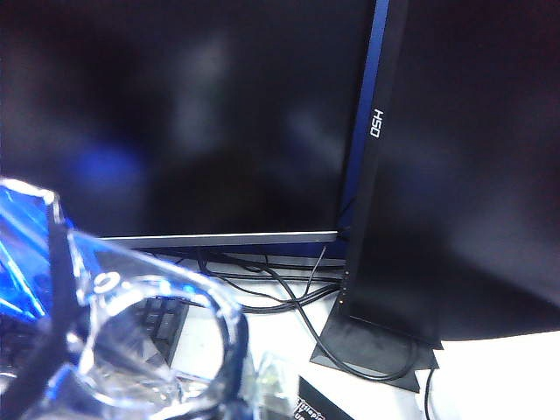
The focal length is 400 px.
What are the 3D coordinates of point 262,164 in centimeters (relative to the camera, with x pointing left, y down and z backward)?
(2.5, -5.0, -44.6)

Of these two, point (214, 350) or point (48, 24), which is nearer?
point (48, 24)

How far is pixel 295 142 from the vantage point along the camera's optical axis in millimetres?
438

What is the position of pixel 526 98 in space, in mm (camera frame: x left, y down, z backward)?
(-203, -93, -337)

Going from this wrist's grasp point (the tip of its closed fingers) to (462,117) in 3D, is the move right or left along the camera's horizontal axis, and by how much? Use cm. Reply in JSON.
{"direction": "right", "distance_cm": 16.8}

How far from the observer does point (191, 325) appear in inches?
21.68

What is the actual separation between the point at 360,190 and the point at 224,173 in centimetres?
15.1

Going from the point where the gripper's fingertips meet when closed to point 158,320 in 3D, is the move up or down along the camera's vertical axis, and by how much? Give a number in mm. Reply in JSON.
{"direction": "down", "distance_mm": 101}

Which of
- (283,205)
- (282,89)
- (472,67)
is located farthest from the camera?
(283,205)

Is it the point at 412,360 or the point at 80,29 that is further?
the point at 412,360

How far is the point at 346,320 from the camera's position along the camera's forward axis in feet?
1.851

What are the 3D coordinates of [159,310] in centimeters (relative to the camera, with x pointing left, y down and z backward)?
(16.0, 12.9, -50.8)

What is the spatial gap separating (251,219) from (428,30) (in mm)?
273

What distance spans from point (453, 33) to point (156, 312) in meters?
0.444

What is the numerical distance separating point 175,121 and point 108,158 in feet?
0.268

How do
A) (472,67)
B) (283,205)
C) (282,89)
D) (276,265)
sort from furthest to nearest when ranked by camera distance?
(276,265) → (283,205) → (282,89) → (472,67)

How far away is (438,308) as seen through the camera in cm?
48.5

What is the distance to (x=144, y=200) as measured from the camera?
44.8 cm

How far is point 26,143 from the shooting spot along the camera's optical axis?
1.288ft

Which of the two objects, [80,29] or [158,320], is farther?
[158,320]

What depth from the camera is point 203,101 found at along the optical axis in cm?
40.0

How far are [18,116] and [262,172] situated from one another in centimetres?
24.2

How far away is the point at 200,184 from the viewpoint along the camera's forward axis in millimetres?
448

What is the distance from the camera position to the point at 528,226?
397 millimetres

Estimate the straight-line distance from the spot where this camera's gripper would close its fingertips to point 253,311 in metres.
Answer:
0.494

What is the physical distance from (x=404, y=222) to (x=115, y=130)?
31.5 cm

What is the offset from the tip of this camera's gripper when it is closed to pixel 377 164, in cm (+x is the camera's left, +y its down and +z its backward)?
(-10.3, -8.3, -30.8)
